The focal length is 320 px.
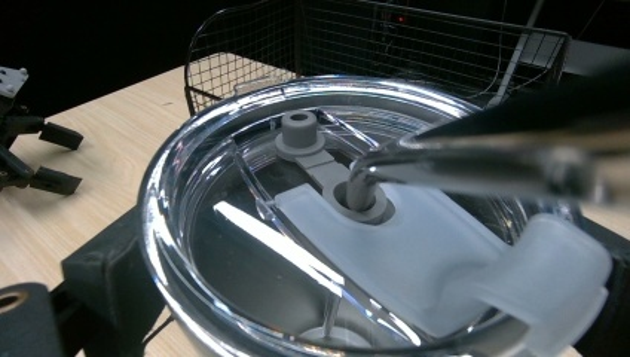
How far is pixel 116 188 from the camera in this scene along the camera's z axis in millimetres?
376

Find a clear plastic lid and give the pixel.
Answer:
(312, 223)

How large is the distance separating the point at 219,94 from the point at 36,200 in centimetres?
30.6

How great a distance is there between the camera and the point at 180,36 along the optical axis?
145.3 cm

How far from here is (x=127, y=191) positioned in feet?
1.219

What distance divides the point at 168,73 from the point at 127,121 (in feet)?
0.569

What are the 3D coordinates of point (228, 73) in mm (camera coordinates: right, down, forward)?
(-167, -201, 622)

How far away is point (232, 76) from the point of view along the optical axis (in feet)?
2.029

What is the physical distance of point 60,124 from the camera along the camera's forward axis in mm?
480

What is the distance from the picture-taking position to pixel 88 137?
1.490ft

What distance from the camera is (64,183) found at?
0.346 metres

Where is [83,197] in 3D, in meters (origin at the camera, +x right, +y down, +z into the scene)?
(-0.262, 0.022, 0.364)

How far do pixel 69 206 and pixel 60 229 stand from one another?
1.43 inches

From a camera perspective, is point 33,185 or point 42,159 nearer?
point 33,185

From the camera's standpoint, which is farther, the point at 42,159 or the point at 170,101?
the point at 170,101

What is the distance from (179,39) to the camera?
145.2 cm

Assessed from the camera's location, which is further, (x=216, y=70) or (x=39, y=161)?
(x=216, y=70)

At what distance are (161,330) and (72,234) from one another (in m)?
0.157
